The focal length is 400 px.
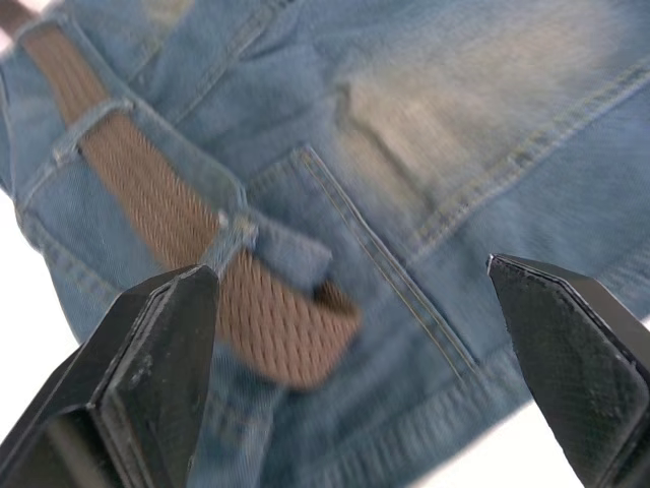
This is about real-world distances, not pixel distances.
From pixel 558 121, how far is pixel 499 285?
14.2cm

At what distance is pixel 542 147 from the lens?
196 mm

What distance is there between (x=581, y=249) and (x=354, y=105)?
135 mm

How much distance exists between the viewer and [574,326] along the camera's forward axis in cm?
7.0

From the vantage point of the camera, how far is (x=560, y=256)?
17.9cm

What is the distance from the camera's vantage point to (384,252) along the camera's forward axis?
192mm

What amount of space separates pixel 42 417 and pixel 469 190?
0.605 ft

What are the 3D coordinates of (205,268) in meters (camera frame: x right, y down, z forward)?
(-0.030, 0.007, 0.101)

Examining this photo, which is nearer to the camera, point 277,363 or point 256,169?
point 277,363

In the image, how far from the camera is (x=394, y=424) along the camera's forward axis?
0.538 feet

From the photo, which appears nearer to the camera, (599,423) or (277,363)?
(599,423)

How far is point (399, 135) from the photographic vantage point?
21.2cm

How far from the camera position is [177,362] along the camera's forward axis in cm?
7.2

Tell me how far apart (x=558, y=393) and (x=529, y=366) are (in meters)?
0.01

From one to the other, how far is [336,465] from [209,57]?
0.23m

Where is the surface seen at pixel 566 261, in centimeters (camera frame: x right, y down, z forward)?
(11.0, 0.9, 17.8)

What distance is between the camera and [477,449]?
0.16 m

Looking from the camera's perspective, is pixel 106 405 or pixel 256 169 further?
pixel 256 169

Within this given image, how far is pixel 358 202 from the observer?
20.4 centimetres

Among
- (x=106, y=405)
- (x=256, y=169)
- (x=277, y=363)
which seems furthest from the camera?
(x=256, y=169)

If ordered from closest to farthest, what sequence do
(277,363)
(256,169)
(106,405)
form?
(106,405) → (277,363) → (256,169)

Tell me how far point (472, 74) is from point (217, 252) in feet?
0.56

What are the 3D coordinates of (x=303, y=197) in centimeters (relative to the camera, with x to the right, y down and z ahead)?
(-1.1, -2.3, 21.1)
